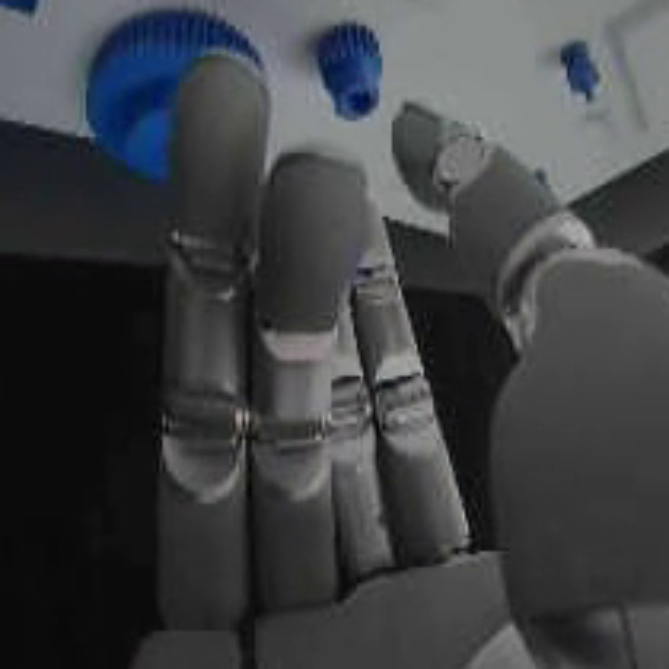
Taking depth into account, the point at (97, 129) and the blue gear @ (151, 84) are 3.0 centimetres apart.
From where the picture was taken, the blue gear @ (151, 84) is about 11.9 centimetres away.
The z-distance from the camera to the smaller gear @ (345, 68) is 12.3 centimetres.
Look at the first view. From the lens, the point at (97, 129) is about 13.3 centimetres away.
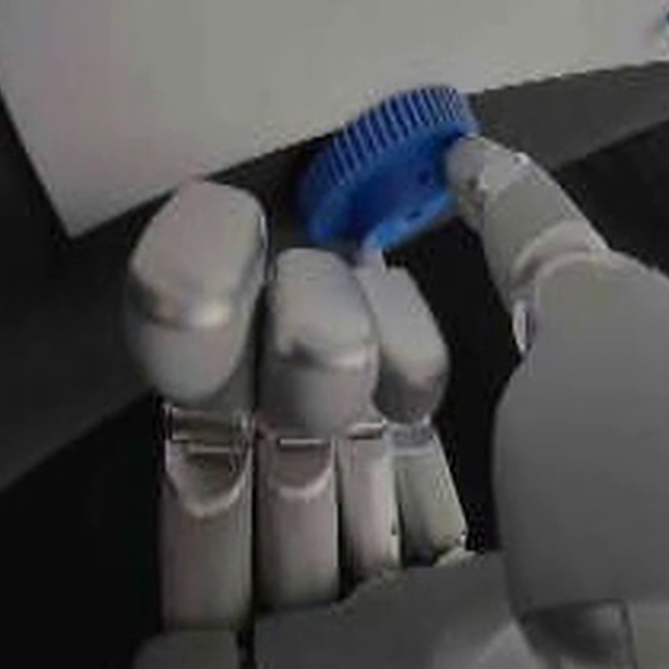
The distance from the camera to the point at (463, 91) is 12.5 centimetres.
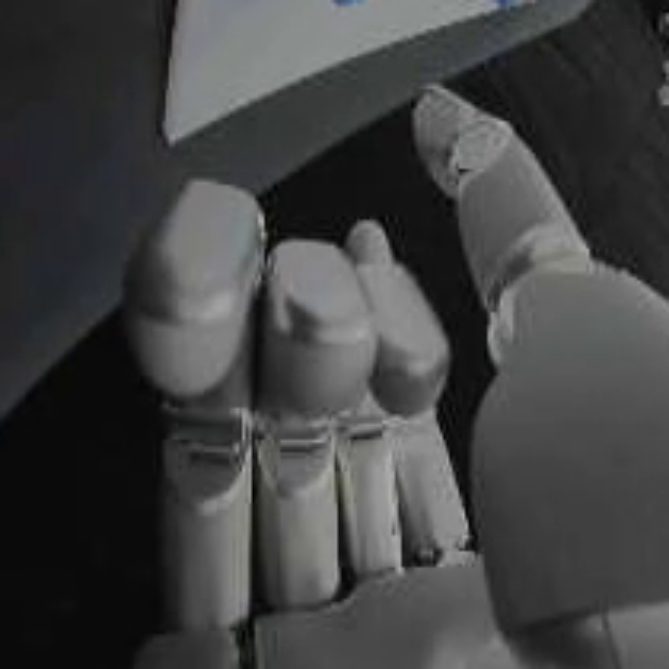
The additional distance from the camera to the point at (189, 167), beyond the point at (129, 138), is 5.0 centimetres.
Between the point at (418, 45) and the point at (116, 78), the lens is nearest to the point at (116, 78).
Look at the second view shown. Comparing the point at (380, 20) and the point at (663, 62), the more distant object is the point at (663, 62).
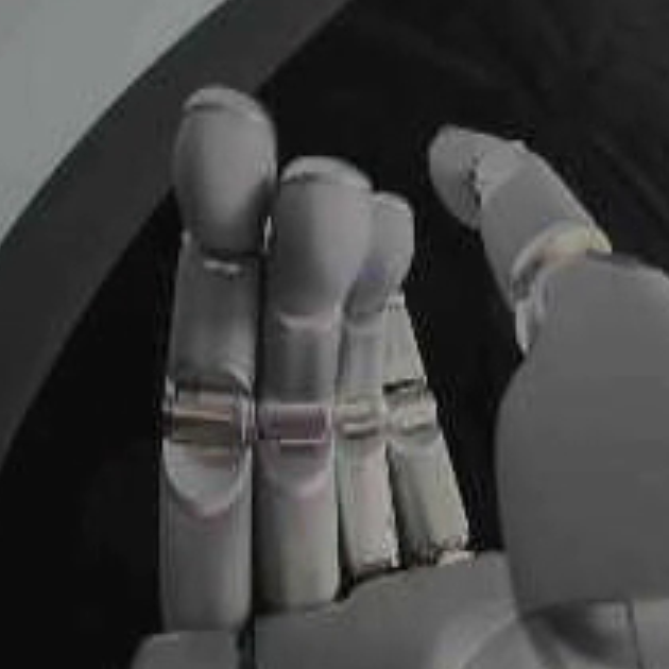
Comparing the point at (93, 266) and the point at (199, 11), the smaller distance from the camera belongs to the point at (199, 11).
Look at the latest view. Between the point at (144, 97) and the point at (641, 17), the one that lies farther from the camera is the point at (641, 17).
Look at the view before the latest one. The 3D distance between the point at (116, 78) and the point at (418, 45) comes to 23.0 centimetres.
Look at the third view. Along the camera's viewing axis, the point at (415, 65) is 31.1 centimetres out.
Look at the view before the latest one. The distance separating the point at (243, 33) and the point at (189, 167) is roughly 7.6 centimetres.
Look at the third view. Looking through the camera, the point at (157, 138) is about 17.3 centimetres away.
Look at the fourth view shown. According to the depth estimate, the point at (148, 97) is 21.7 centimetres from the camera.
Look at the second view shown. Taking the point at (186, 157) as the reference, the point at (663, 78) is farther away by 11.0 centimetres.
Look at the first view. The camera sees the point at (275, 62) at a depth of 13.3 centimetres.
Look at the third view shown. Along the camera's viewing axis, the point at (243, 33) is 14.6 centimetres out.
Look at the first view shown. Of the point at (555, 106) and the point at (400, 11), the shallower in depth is the point at (400, 11).
